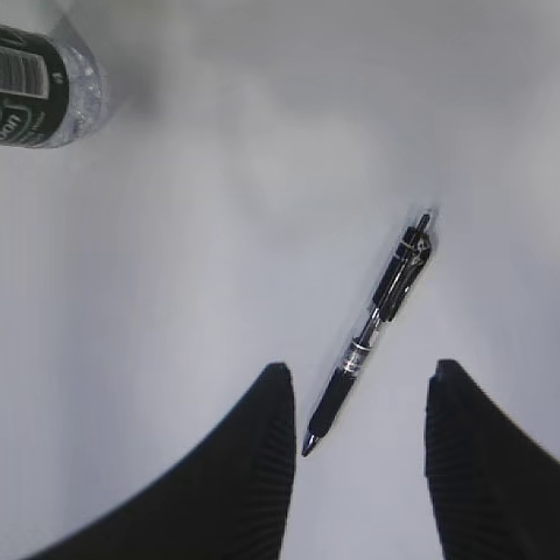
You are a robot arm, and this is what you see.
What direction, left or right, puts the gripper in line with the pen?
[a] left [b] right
b

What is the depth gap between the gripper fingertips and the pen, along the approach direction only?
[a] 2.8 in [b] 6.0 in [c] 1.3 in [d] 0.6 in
b

